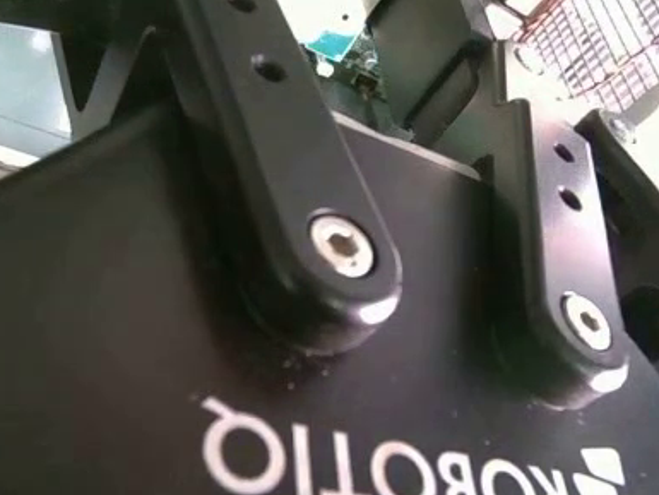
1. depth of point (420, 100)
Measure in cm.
15.3 cm
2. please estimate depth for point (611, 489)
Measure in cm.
8.2 cm
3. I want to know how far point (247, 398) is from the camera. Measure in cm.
6.7 cm
